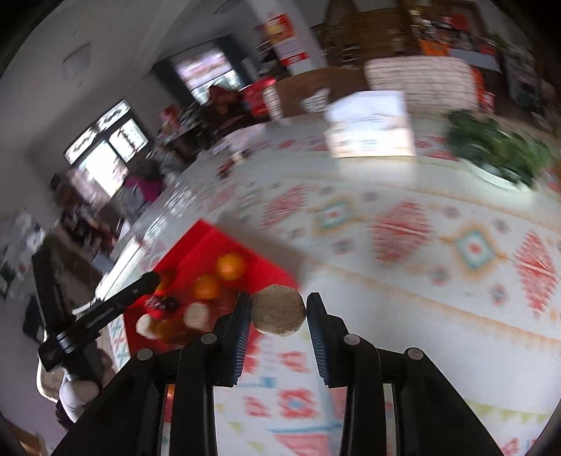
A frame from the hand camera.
How much farther away does the surface at (176,84) sit than the surface at (305,165)?
Options: 3562 mm | 1767 mm | 877 mm | 435 mm
3562 mm
How far off is the surface at (296,335) from whoever took this picture?
Options: 191 mm | 89 mm | 41 mm | 410 mm
191 mm
Does the surface at (197,125) appear closer to the camera than the surface at (344,391) in this picture?
Options: Yes | No
No
